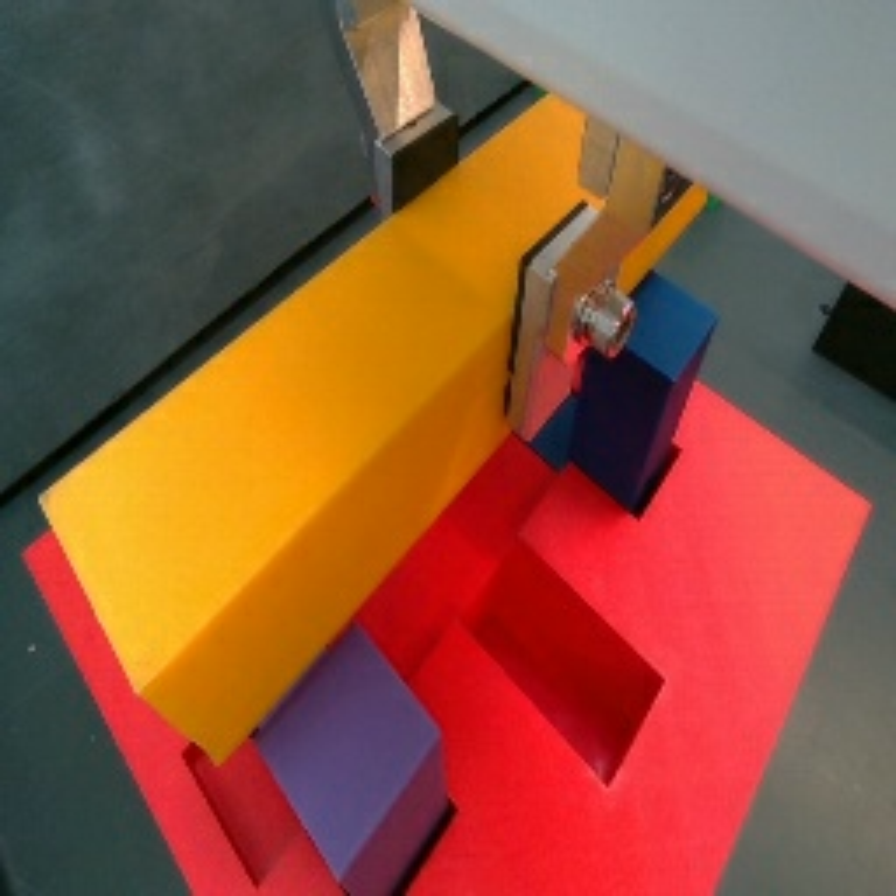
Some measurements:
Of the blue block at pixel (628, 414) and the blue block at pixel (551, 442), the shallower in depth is the blue block at pixel (628, 414).
